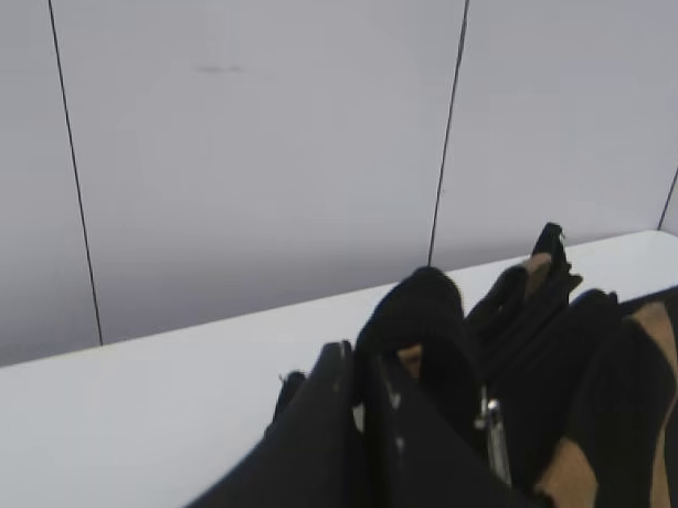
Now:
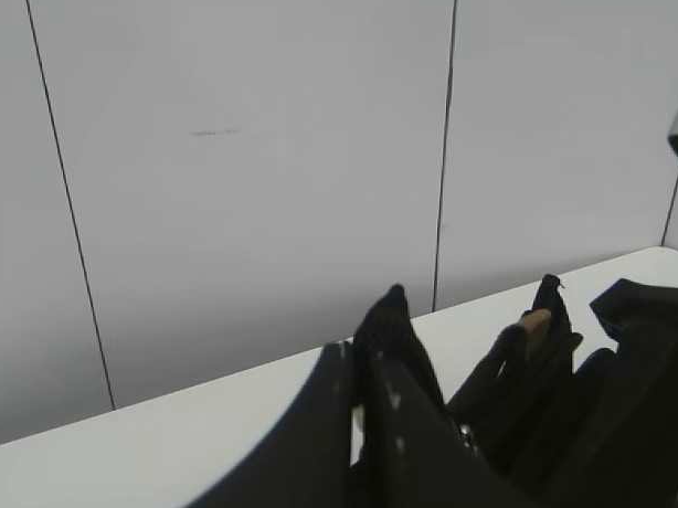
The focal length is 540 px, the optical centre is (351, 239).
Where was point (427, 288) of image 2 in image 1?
[423, 252]
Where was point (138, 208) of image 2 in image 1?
[137, 145]
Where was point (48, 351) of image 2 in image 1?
[39, 286]
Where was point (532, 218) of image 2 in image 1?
[533, 189]
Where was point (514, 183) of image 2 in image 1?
[517, 152]
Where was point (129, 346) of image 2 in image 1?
[122, 287]
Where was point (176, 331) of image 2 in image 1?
[169, 277]
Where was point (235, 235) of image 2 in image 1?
[234, 183]
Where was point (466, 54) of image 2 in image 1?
[478, 13]
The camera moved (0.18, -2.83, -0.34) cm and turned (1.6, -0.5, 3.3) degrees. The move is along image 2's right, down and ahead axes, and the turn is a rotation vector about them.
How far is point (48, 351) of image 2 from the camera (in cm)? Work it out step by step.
In image 1: (39, 286)
Lens distortion: small
Corrected for the turn = (39, 286) rotated by (-1.6, 0.5, -3.3) degrees = (48, 319)
Shift in y = 319 - 351 = -32 px
Pixels from centre = 319 - 239 = 80 px
Depth = (focal length · move down - pixels from centre · move ahead) / shift = (540 · (-2.83) - 80 · (-0.34)) / (-32) = (-1528.2 - (-27.2)) / (-32) = -1501 / (-32) = 46.9 cm
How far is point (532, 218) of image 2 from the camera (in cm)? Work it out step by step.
In image 1: (533, 189)
Lens distortion: small
Corrected for the turn = (533, 189) rotated by (-1.6, 0.5, -3.3) degrees = (535, 194)
Shift in y = 194 - 218 = -24 px
Pixels from centre = 194 - 239 = -45 px
Depth = (focal length · move down - pixels from centre · move ahead) / shift = (540 · (-2.83) - (-45) · (-0.34)) / (-24) = (-1528.2 - 15.3) / (-24) = -1543.5 / (-24) = 64.3 cm
